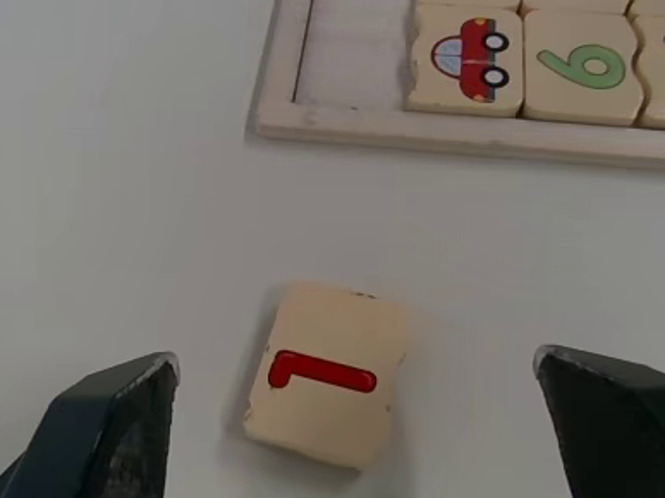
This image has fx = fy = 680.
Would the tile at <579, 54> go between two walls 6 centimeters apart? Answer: yes
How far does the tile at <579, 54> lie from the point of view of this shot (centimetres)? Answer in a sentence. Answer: I'd say 16.9 centimeters.
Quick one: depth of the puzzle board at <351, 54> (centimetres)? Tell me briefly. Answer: 17.4 centimeters from the camera.
